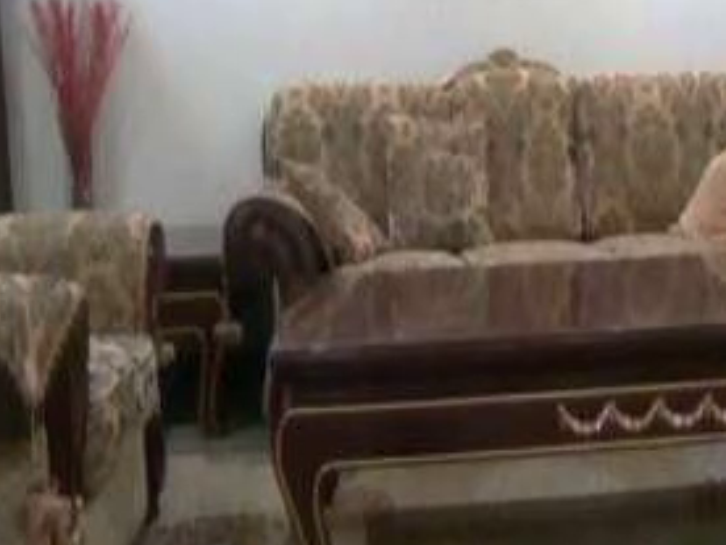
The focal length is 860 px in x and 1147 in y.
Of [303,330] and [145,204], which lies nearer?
[303,330]

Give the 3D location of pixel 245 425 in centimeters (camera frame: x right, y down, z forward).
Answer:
(-41.9, 40.5, 305.9)

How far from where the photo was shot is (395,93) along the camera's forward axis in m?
3.401

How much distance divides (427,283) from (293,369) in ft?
2.286

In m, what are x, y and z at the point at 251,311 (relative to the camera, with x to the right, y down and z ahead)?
(-0.377, 0.095, 2.885)

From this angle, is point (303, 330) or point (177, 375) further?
point (177, 375)

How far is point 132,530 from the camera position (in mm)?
2169

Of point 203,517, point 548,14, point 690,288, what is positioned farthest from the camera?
point 548,14

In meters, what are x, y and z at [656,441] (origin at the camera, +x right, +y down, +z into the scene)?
(0.628, 0.268, 1.793)

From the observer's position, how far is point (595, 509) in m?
2.344

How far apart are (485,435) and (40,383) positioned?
2.863 ft

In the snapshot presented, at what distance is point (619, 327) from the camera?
5.782ft

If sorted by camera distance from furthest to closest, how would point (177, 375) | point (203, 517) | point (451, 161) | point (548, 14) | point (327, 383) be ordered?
1. point (548, 14)
2. point (451, 161)
3. point (177, 375)
4. point (203, 517)
5. point (327, 383)

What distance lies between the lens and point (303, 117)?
337.1 centimetres

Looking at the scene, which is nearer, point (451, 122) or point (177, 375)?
point (177, 375)

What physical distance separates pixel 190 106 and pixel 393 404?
2179 millimetres

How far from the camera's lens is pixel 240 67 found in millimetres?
3644

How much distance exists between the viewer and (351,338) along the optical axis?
178.1 centimetres

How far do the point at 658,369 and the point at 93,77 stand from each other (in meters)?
2.556

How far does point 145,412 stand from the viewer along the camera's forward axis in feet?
6.733

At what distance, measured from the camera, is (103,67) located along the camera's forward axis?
3532mm

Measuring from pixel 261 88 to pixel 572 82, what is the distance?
1.306 m

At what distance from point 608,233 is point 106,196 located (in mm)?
2108
